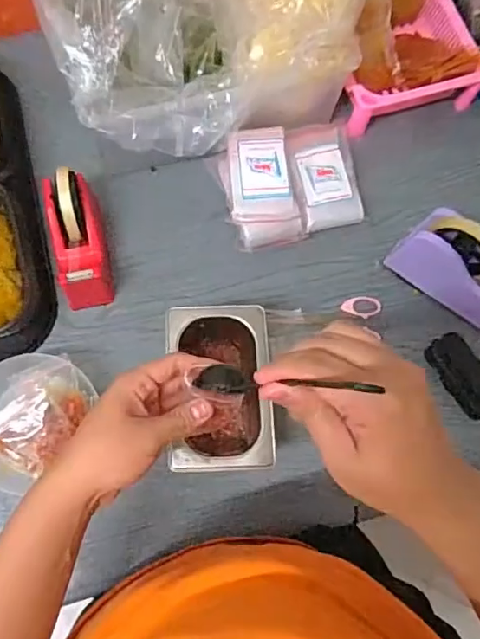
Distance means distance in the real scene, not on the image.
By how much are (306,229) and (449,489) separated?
0.448 meters

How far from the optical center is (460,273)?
0.676 metres

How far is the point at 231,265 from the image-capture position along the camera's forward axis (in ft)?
2.328

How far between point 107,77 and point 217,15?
20.9 cm

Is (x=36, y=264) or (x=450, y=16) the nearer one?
(x=36, y=264)

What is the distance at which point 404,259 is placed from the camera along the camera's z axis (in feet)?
2.315

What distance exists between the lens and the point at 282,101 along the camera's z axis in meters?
0.687

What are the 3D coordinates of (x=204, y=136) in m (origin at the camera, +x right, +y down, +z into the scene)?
(-0.046, -0.225, 0.662)

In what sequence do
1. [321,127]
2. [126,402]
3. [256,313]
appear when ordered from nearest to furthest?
[126,402], [256,313], [321,127]

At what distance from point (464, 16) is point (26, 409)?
0.805 meters

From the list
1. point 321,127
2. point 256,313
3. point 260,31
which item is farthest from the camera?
point 321,127

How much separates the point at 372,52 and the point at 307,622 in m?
0.737

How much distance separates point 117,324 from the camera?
2.241 feet

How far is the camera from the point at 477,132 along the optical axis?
0.823 m

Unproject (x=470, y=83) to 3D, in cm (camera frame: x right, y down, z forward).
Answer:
(30.7, -31.8, 76.5)

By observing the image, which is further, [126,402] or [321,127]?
[321,127]

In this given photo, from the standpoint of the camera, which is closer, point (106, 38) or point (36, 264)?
point (106, 38)

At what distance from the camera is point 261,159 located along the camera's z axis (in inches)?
27.49

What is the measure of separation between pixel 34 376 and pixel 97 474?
25.2cm

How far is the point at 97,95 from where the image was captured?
594mm

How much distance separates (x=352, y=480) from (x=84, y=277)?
0.422 metres

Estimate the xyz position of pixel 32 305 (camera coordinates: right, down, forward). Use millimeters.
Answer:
(-266, -18, 654)

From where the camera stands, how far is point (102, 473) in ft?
1.285
